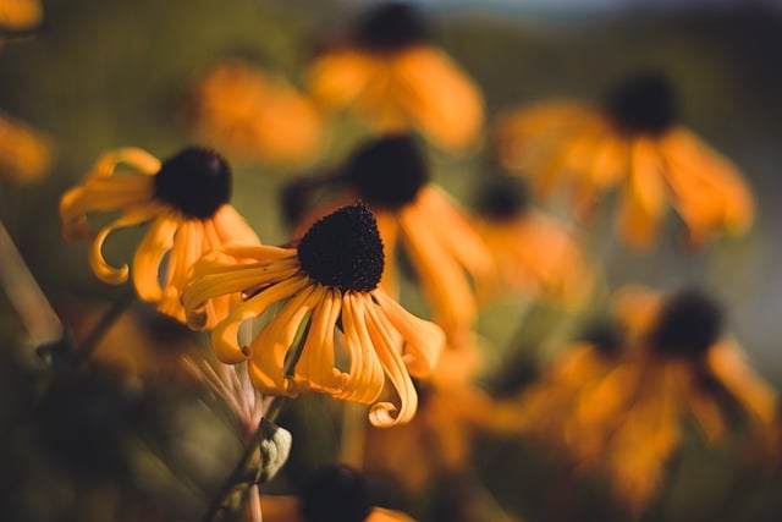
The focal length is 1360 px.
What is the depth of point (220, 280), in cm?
25.1
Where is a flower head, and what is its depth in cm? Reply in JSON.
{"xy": [318, 316], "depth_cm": 25.6}
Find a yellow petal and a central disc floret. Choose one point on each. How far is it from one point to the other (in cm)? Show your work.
Yellow petal: at (249, 312), depth ~ 24.5 cm
Central disc floret: at (343, 249), depth ~ 26.2 cm
Offset across the image ~ 2.0 cm
Depth offset = 26.2 - 24.5 = 1.7 cm
Straight-line distance = sqrt(offset across the image**2 + depth offset**2) = sqrt(2.0**2 + 1.7**2) = 2.6 cm
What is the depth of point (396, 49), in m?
0.474
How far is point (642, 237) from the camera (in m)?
0.376
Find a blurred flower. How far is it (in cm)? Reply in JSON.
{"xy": [648, 390], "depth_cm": 37.5}
